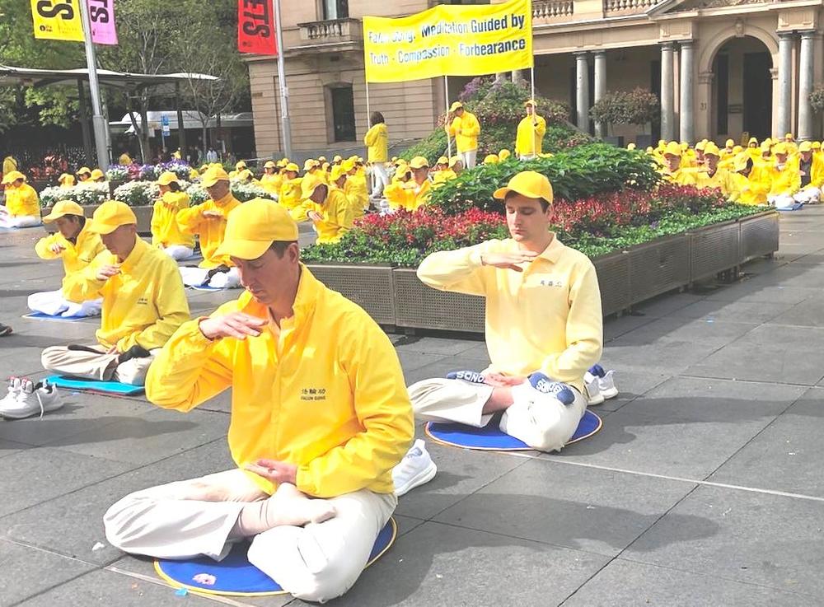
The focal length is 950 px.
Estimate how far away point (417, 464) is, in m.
5.215
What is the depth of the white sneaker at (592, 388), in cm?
664.1
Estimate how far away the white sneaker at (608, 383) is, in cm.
681.6
